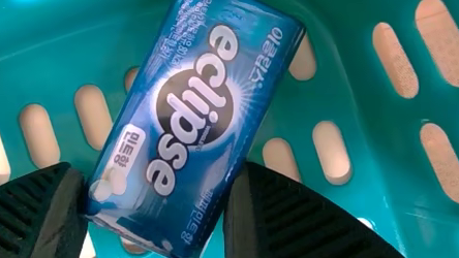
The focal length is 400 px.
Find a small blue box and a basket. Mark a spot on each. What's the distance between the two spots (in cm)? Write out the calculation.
Small blue box: pixel (177, 147), depth ~ 11.4 cm
Basket: pixel (2, 31), depth ~ 12.5 cm
Offset across the image ~ 6.5 cm
Depth offset = 12.5 - 11.4 = 1.1 cm
Total distance = sqrt(offset across the image**2 + depth offset**2) = sqrt(6.5**2 + 1.1**2) = 6.6 cm
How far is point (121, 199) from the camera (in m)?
0.115
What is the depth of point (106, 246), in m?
0.139
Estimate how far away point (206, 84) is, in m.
0.113
